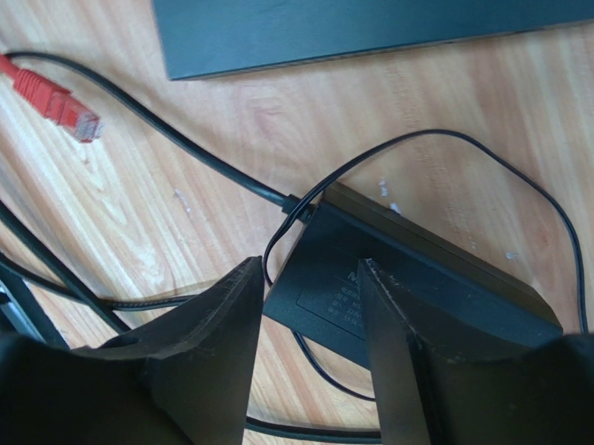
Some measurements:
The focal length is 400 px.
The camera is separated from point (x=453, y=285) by 14.5 centimetres.
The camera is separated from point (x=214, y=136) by 18.3 centimetres.
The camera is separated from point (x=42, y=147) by 20.4 centimetres.
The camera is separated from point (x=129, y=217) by 20.7 centimetres.
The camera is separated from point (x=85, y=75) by 18.3 centimetres.
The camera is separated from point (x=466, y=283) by 14.4 centimetres.
